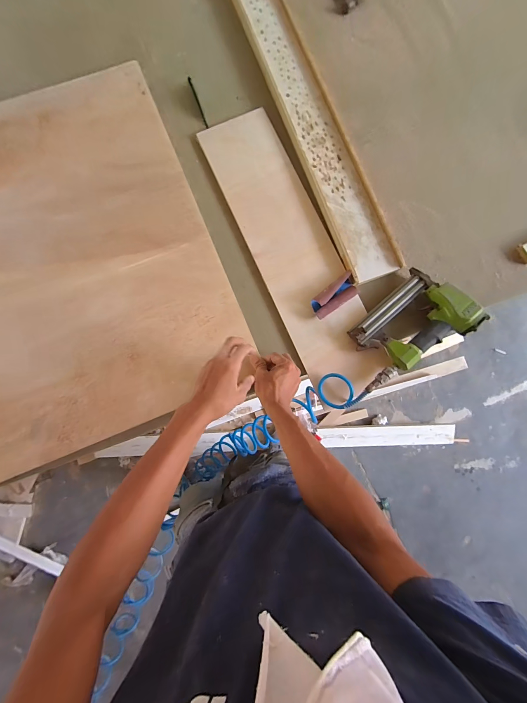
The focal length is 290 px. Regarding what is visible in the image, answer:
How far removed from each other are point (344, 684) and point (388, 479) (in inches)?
50.23

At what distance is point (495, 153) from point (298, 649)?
96.4cm

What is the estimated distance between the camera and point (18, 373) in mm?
579

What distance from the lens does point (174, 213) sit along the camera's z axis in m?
0.64

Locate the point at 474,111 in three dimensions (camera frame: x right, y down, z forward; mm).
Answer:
(505, -574, 692)

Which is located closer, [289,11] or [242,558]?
[242,558]

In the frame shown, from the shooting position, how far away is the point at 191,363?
0.59 meters

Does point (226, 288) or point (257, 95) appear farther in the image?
point (257, 95)

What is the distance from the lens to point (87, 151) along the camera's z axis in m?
0.66

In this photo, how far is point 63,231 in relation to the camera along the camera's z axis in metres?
0.63

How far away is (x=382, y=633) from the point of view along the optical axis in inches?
8.61

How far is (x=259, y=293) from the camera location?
62.9 centimetres

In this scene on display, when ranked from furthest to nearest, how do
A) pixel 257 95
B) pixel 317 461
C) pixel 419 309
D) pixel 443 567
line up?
pixel 443 567
pixel 257 95
pixel 419 309
pixel 317 461

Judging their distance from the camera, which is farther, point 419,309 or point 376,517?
point 419,309

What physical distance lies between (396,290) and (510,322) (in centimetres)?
117.3

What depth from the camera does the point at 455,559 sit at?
47.80 inches

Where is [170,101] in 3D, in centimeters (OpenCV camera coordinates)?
(-21.7, -58.2, 67.4)

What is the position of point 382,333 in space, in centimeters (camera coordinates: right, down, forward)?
(24.2, -3.7, 59.0)

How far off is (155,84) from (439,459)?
5.389ft

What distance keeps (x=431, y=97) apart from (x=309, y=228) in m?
0.47

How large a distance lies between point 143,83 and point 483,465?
5.861 feet

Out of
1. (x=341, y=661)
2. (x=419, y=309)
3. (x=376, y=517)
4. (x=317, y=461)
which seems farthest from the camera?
(x=419, y=309)

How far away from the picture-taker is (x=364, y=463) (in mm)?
1296
